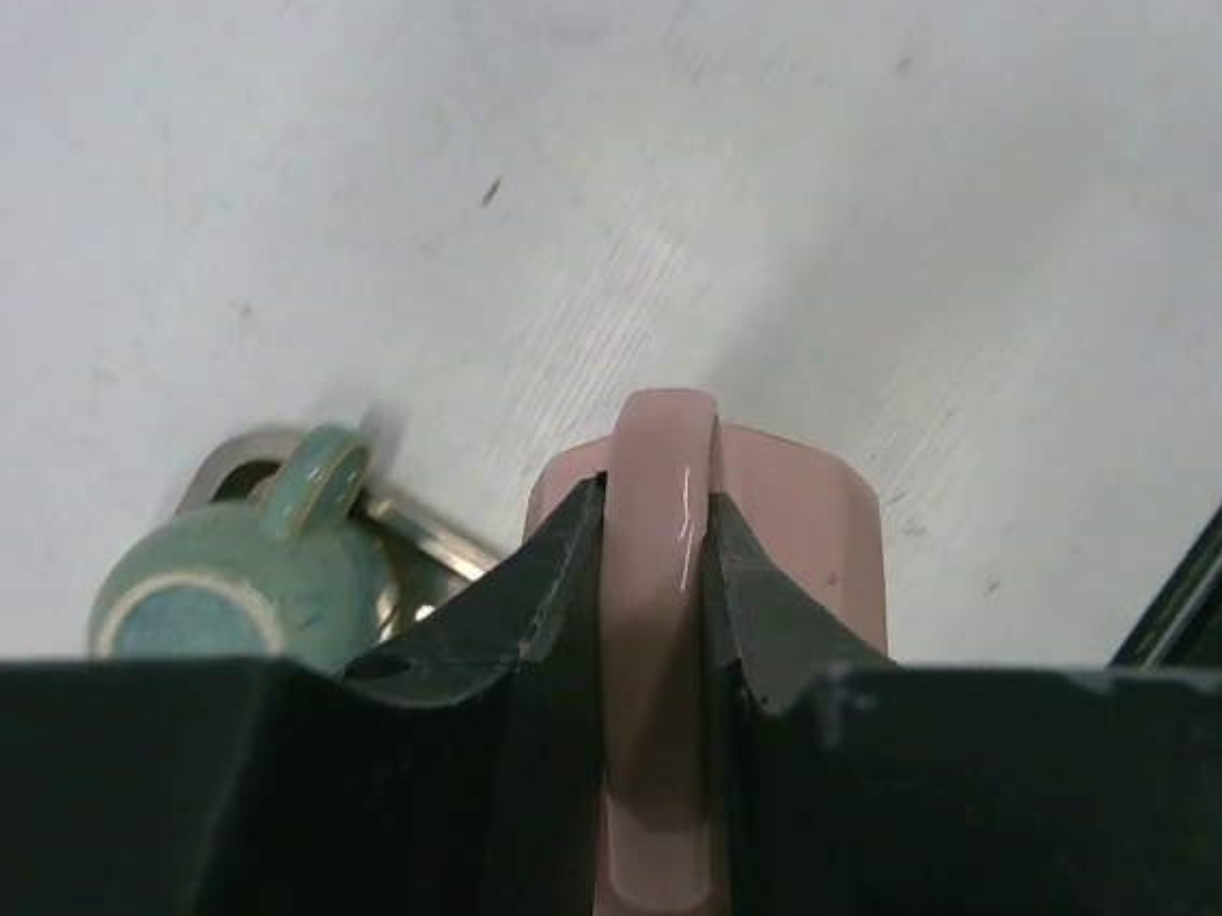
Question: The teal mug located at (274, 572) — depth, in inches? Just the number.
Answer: 12.1

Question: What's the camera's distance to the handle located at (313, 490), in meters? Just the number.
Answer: 0.330

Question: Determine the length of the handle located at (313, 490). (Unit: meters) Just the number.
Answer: 0.052

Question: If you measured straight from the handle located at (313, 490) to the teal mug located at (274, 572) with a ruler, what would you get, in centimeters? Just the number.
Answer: 3.6

